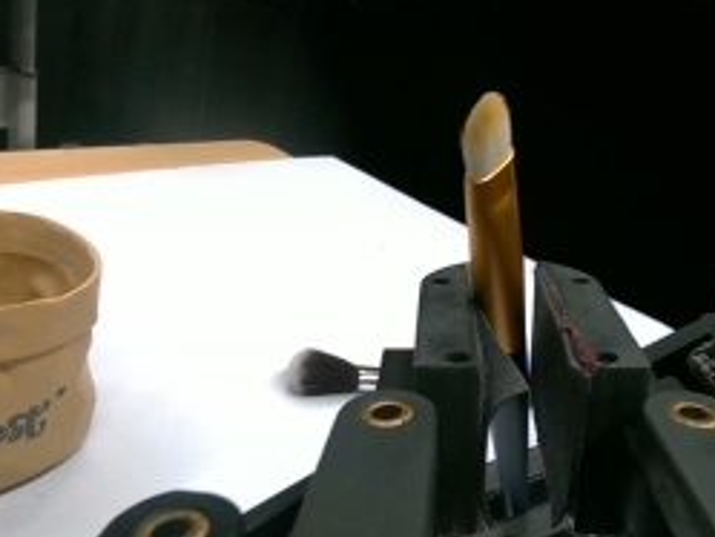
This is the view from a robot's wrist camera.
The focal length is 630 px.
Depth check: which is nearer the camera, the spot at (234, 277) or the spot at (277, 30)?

spot at (234, 277)

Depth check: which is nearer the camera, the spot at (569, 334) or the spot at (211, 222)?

spot at (569, 334)

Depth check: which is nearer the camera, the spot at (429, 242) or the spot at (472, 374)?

spot at (472, 374)

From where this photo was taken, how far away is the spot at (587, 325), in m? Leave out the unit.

0.083

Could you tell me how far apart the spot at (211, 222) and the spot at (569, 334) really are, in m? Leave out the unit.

0.404

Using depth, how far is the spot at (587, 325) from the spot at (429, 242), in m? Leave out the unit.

0.449

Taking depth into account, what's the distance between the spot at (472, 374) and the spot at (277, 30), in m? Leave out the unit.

1.543

